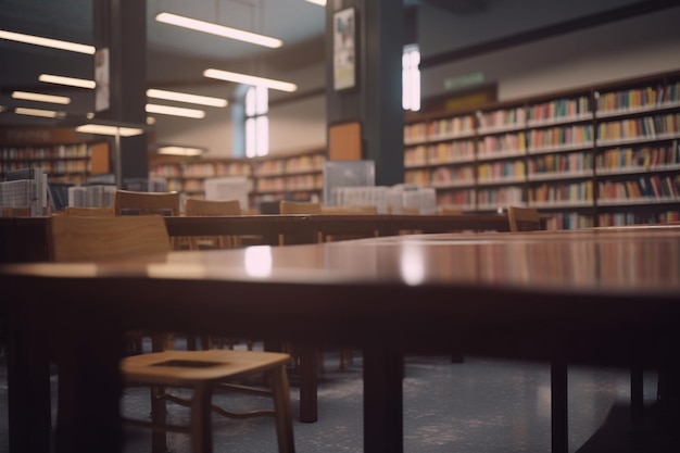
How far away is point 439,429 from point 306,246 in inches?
60.2

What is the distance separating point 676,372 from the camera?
0.41 metres

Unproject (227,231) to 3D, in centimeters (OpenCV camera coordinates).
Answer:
(-46, 2, 264)

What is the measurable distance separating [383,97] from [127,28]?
2.98 metres

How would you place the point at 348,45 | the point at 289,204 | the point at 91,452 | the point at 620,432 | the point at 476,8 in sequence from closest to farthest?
the point at 91,452
the point at 620,432
the point at 289,204
the point at 348,45
the point at 476,8

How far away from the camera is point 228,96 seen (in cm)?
1377

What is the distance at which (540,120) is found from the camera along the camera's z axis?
24.8 ft

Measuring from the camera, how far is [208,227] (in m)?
2.59

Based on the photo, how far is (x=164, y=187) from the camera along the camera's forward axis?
5.55m

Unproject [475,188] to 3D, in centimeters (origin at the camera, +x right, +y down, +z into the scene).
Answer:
(175, -49, 841)

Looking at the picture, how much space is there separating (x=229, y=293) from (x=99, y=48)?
7456mm

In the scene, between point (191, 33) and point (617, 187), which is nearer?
point (617, 187)

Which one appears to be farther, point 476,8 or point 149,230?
point 476,8

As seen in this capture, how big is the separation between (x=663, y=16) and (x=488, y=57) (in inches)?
95.2

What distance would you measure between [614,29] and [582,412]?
6582mm

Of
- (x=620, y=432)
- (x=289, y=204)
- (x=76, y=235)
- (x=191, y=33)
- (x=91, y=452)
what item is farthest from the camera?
(x=191, y=33)

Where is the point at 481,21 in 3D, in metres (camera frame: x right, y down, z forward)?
(2.00, -2.90, 9.16)

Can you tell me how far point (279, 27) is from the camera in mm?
10977

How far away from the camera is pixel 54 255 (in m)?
1.21

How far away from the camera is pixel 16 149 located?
11977 millimetres

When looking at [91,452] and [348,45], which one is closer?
[91,452]

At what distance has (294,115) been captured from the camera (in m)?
12.8

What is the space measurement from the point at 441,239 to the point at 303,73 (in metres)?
11.5
